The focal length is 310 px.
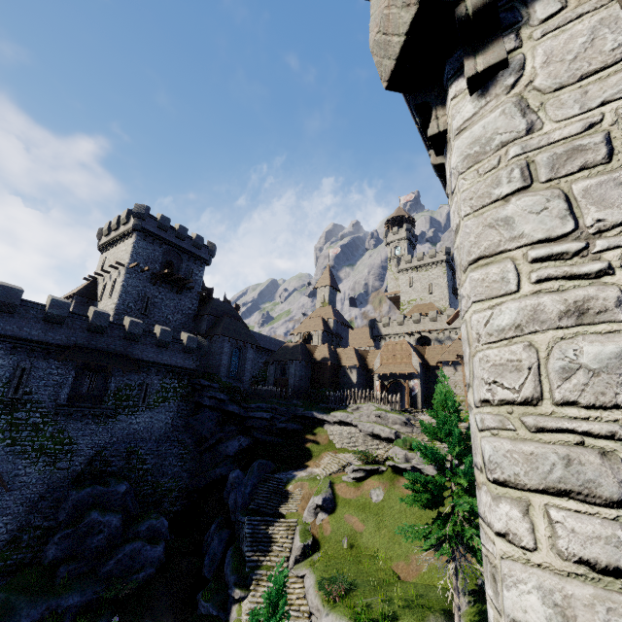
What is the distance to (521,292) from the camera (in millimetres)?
2090

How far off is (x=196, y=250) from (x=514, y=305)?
148 ft

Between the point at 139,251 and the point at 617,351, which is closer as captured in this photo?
the point at 617,351

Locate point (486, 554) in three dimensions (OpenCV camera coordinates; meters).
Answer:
(1.20, 1.67, 2.13)

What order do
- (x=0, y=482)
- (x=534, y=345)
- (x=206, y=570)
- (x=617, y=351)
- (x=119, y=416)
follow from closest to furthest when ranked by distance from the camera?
(x=617, y=351), (x=534, y=345), (x=0, y=482), (x=206, y=570), (x=119, y=416)

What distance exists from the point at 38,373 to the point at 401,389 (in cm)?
4410

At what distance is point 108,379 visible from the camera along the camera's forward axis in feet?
91.1

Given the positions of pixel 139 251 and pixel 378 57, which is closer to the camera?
pixel 378 57

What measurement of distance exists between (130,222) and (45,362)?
20.0m

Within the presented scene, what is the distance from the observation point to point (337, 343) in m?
55.1

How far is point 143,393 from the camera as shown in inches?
1163

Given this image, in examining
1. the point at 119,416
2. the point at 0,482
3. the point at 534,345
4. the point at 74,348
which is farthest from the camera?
the point at 119,416

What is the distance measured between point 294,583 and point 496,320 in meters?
24.6

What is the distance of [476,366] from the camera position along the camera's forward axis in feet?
7.55

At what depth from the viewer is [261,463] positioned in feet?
102

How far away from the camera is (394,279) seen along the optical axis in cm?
7219

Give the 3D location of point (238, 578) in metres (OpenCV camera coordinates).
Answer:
(-4.74, 17.53, 20.36)

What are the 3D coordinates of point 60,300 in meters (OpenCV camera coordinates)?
(-19.85, -0.81, 24.67)

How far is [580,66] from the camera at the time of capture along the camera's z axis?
2.26m

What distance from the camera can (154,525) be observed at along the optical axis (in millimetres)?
24906

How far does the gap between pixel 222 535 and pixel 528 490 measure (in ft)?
101

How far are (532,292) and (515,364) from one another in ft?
1.60

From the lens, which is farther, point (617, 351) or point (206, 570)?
point (206, 570)
